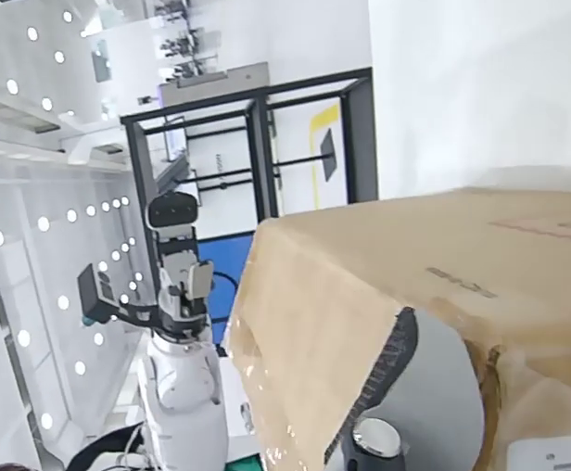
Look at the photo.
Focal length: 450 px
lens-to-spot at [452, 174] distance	0.413 m
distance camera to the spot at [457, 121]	0.396 m
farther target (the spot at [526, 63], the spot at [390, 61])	The spot at [390, 61]
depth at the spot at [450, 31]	0.387 m
